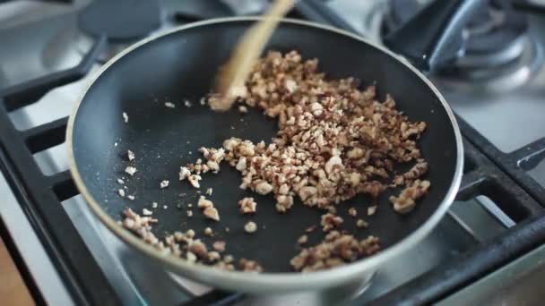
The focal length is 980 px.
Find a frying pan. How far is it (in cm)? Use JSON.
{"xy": [201, 127], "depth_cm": 70.5}
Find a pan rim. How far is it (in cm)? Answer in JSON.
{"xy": [284, 276], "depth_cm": 53.4}
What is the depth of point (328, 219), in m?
0.626
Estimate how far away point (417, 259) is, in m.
0.638
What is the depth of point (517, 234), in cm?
60.1
